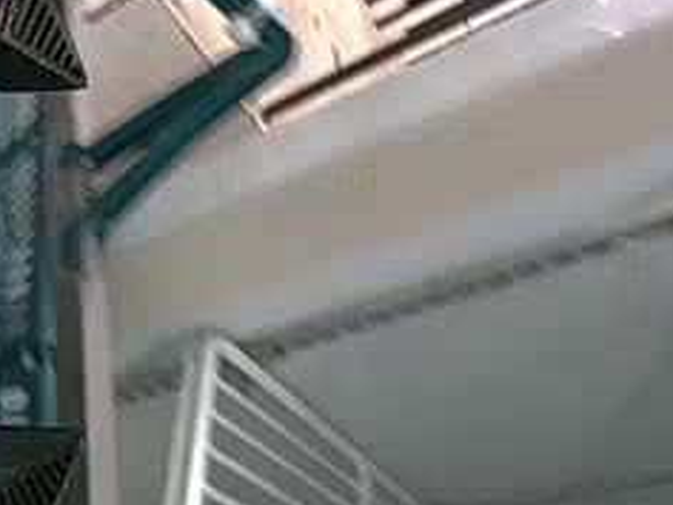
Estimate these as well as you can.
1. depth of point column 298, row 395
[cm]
It's about 34.6 centimeters away.
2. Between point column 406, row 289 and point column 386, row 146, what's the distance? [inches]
Estimated: 3.1 inches.
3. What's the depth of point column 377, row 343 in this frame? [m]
Around 0.313 meters.
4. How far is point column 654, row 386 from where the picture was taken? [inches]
The depth is 14.0 inches.
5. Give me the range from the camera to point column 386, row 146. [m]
Maybe 0.227 meters.
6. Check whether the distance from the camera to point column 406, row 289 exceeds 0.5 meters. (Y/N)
N
